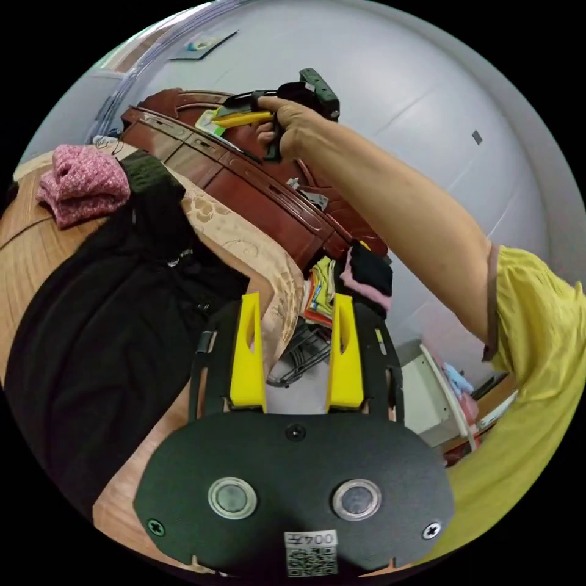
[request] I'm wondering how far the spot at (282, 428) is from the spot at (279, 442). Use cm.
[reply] 0.5 cm.
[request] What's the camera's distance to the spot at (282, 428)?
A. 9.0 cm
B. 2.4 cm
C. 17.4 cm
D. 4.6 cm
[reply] D.
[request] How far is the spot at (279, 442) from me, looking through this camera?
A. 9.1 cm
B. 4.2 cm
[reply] B.
